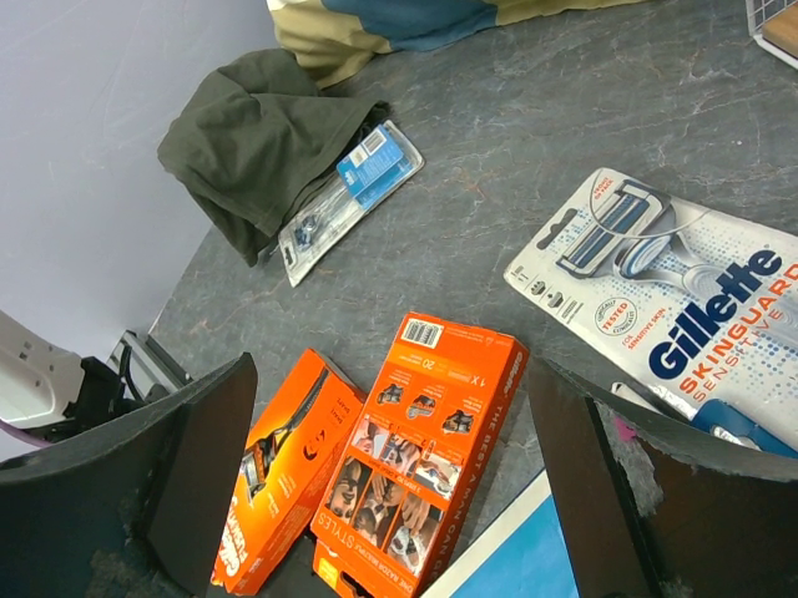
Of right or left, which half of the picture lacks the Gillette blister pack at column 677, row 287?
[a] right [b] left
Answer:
[b]
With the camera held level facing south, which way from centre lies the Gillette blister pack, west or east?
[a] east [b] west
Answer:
[b]
